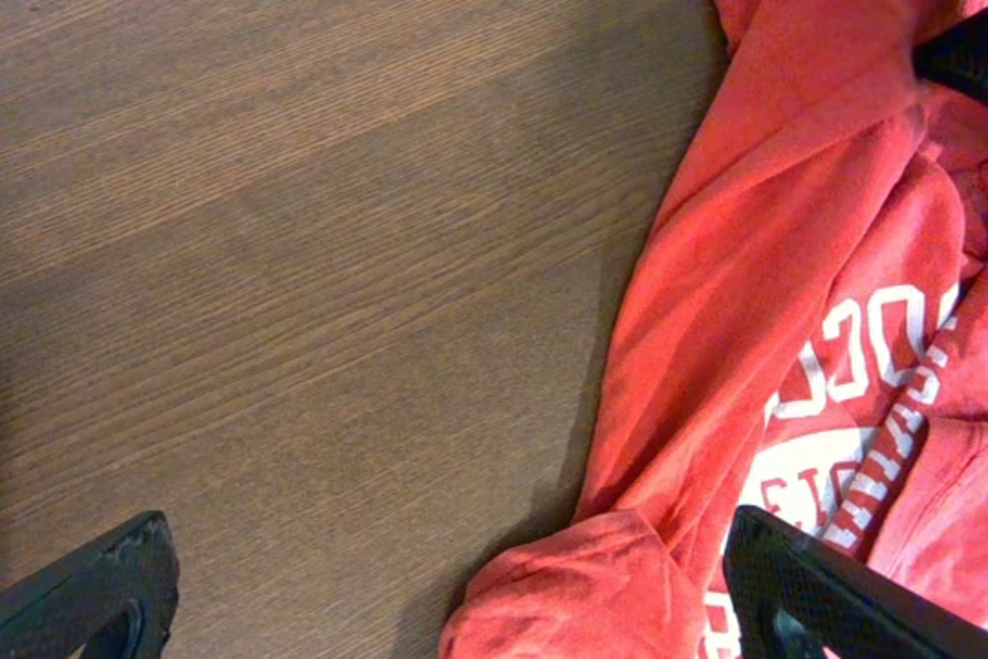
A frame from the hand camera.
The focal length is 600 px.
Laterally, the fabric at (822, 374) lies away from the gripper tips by 18.4 cm to the right.
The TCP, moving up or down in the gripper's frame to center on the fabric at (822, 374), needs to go 7.7 cm down.
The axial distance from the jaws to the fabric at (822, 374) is 18.5 cm.
